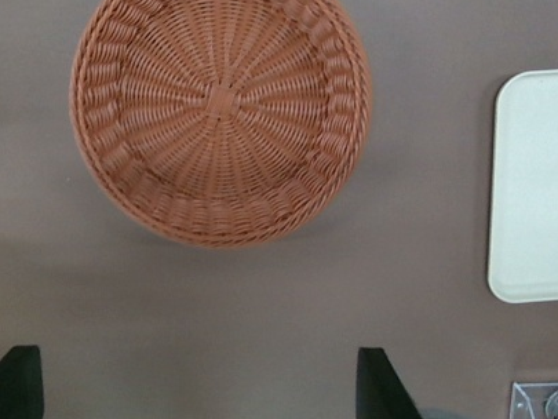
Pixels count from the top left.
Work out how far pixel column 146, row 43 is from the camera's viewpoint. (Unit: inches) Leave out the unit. 21
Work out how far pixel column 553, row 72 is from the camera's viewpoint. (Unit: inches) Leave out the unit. 23
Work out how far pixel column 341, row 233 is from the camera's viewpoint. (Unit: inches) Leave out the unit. 25
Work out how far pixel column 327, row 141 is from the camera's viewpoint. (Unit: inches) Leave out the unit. 22
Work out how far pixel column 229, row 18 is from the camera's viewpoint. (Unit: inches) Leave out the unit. 21
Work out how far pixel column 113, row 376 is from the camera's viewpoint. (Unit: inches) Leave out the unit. 26
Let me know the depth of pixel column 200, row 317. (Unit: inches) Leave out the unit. 25
